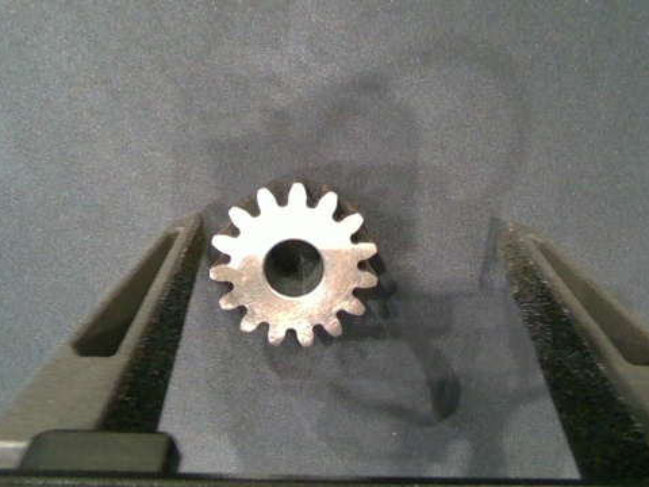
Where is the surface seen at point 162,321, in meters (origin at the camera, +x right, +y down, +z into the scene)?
(-0.033, 0.016, 0.089)

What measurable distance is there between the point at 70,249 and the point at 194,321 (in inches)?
1.71

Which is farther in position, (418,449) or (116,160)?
(418,449)

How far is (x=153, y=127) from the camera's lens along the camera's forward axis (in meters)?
0.126

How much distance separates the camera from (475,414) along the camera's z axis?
0.495 ft

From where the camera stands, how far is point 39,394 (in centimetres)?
6.7

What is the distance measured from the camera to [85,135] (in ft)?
0.413

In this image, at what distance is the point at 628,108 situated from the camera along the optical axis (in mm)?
133

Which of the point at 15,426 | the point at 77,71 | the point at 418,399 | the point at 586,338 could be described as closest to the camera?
the point at 15,426

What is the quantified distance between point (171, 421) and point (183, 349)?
0.087ft

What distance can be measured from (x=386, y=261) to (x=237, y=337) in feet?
0.175

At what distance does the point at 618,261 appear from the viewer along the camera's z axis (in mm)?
142

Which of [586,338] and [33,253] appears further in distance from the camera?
[33,253]

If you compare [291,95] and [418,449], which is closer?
[291,95]

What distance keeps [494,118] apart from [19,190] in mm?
143

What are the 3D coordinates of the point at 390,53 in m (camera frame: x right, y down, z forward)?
(0.019, -0.055, 0.126)

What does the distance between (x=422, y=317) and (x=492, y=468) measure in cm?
6.4

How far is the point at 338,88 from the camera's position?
0.416 feet

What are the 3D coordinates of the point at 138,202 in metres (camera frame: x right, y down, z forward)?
(-0.056, -0.012, 0.131)

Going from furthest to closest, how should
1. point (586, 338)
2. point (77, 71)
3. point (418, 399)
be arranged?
point (418, 399), point (77, 71), point (586, 338)

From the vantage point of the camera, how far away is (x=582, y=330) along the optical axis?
86 millimetres

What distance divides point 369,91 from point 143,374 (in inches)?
3.76

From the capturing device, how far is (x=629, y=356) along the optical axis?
8.3cm
